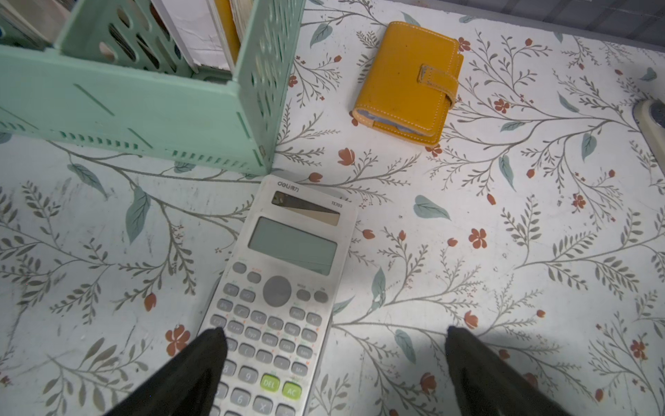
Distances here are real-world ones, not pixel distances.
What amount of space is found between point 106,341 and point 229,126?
15.4 centimetres

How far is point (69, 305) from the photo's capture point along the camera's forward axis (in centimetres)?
15.5

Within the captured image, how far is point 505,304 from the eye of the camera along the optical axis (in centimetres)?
18.0

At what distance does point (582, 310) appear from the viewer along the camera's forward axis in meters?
0.184

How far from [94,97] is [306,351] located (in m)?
0.178

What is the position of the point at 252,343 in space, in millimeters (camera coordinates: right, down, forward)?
(-50, 79, 146)

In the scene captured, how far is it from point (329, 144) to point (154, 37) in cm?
13.9

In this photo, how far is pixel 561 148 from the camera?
222mm

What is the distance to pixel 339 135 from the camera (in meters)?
0.206

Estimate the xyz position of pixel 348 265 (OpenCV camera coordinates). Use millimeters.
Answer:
(12, 41, 178)

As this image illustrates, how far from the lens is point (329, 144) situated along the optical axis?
0.202 m

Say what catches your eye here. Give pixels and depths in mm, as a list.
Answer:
- white calculator (280, 288): 155 mm

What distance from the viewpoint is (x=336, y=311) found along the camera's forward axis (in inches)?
6.64

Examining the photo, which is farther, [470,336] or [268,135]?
[268,135]

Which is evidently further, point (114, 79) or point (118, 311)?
point (118, 311)

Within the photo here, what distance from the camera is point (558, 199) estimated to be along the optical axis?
20.8 cm

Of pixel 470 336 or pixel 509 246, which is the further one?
pixel 509 246

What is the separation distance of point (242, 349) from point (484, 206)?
21.1 centimetres
